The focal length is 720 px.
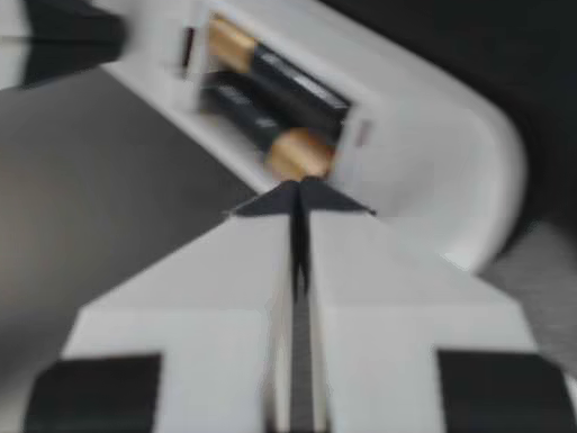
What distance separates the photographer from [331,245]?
87mm

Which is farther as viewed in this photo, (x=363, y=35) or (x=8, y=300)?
(x=8, y=300)

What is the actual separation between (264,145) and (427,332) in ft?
0.395

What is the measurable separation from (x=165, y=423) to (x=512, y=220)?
114mm

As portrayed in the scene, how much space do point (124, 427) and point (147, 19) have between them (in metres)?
0.163

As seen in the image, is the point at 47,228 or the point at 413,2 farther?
the point at 47,228

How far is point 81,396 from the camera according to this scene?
0.060 metres

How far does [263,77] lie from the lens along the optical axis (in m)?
0.175

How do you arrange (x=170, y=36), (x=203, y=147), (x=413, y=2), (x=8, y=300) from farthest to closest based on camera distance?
(x=8, y=300), (x=203, y=147), (x=170, y=36), (x=413, y=2)

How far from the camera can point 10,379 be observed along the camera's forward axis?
40.1 cm

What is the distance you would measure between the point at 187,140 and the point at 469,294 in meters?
0.180

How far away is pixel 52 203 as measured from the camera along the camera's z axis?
0.321m

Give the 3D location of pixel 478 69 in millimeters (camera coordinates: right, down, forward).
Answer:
(42, -33, 158)

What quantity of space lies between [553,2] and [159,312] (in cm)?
11.2

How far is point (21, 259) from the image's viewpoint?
0.359 metres

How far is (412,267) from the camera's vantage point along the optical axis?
0.079 metres

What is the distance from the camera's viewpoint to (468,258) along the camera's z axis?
0.156 meters

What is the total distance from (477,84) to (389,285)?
0.319ft

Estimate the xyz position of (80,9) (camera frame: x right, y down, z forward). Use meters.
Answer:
(-0.057, -0.057, 0.197)

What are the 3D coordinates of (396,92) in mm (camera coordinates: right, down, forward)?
(22, -26, 149)

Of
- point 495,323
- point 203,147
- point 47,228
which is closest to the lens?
point 495,323

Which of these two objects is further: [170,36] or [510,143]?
[170,36]

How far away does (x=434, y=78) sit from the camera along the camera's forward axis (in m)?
0.155
